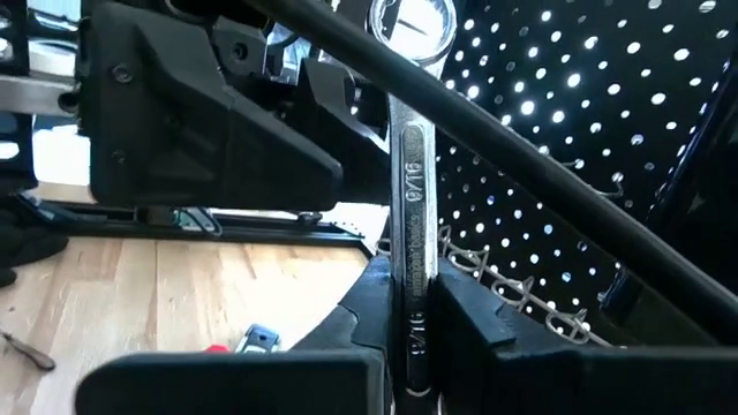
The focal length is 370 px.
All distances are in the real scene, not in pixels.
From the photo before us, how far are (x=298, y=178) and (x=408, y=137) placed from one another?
0.094 feet

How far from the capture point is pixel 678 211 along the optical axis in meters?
0.175

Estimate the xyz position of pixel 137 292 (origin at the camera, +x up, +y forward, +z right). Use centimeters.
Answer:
(-10.3, 45.5, -29.3)

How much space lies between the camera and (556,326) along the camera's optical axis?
0.881 feet

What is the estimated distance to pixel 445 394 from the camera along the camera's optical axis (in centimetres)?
8.2

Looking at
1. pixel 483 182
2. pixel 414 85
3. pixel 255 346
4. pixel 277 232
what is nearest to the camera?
pixel 414 85

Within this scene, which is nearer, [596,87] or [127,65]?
[127,65]

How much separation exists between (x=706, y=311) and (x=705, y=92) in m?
0.216

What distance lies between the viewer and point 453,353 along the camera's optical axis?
0.244 ft

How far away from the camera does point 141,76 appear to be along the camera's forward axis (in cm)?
10.4

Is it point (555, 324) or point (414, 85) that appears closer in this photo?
point (414, 85)

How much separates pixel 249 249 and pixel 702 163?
595 mm

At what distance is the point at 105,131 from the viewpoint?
0.103 metres

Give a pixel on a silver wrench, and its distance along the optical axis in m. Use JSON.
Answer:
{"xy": [412, 173], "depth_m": 0.087}

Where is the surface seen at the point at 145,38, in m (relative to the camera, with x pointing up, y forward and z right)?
(0.046, 0.101, -0.063)

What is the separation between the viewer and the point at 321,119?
0.136 metres

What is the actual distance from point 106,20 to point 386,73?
8.2 cm

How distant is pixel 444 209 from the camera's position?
1.113 ft
